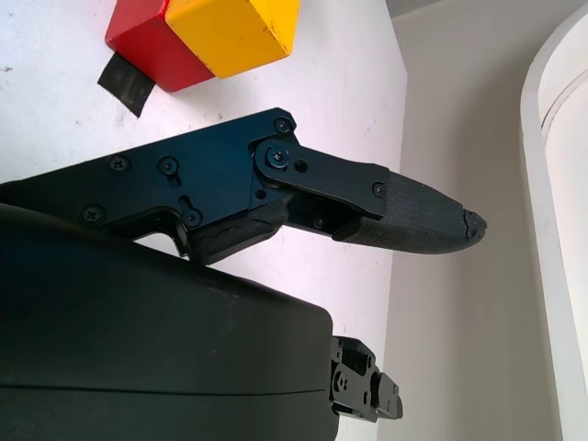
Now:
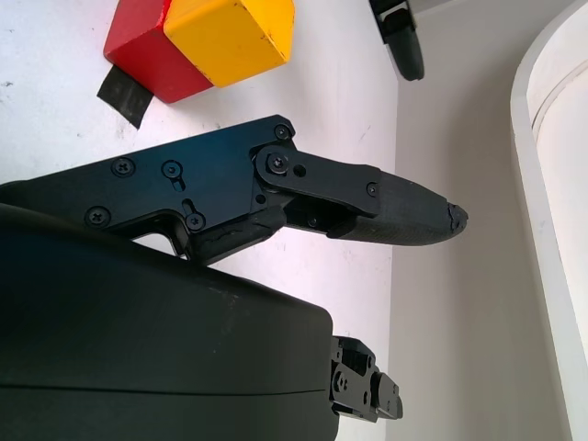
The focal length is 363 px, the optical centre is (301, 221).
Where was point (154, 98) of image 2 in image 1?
[156, 87]
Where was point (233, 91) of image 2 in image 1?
[237, 81]
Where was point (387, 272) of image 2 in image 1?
[387, 267]
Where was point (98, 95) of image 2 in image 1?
[99, 82]
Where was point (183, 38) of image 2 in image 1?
[184, 27]
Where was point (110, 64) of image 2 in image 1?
[112, 51]
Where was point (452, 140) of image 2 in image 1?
[459, 136]
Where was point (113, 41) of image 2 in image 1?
[115, 28]
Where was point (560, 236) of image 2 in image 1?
[564, 238]
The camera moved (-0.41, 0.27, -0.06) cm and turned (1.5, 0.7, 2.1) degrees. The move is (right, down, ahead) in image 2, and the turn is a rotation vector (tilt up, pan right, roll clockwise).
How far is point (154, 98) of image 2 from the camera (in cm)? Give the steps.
Match in image 1: (156, 87)
Lens distortion: small
Corrected for the turn = (156, 87) rotated by (-1.5, -0.7, -2.1) degrees = (148, 102)
Disparity in x = 148 - 154 = -6 px, too small to triangulate
Depth by eye ≈ 23.5 cm
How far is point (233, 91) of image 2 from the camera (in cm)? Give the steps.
Match in image 1: (237, 81)
Lens distortion: small
Corrected for the turn = (237, 81) rotated by (-1.5, -0.7, -2.1) degrees = (228, 94)
Disparity in x = 228 - 233 = -5 px, too small to triangulate
Depth by eye ≈ 30.8 cm
